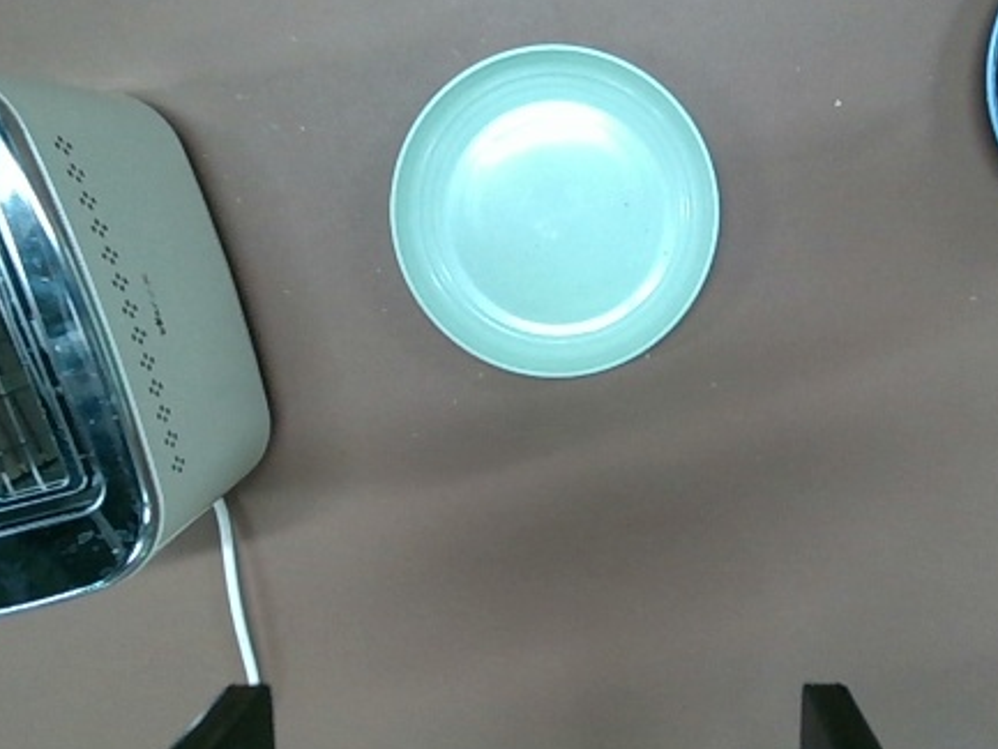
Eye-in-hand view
gripper-frame in-plane TCP move to the toaster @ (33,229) - 23.2 centimeters to the left and 10.1 centimeters up
remaining stroke from fingertips to the mint-green plate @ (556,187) - 40.3 centimeters
the toaster forward separation from fingertips along the gripper's pointing direction - 22.5 centimeters
